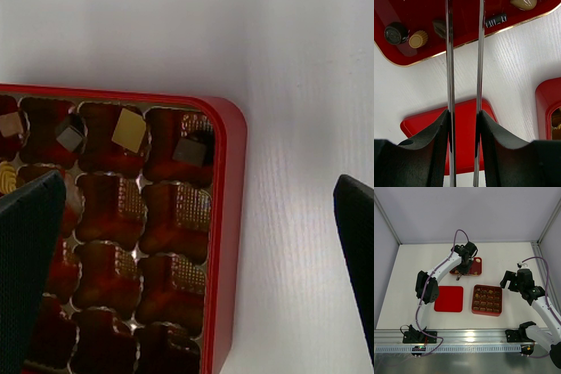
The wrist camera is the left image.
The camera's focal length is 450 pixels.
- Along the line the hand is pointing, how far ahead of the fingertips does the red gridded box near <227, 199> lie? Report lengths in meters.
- About 0.047 m
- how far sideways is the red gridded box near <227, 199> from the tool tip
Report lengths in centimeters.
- Right 1.5 cm
